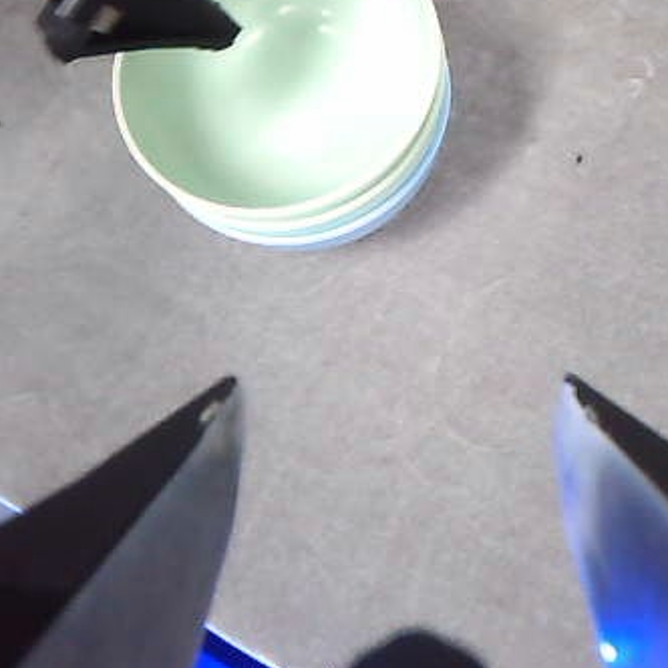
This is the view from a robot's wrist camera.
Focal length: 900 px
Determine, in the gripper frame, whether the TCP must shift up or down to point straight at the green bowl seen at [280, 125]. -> Down.
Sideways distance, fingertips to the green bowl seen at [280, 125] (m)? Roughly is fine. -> 0.06 metres left.
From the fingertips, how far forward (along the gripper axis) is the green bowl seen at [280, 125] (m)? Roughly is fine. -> 0.31 metres.
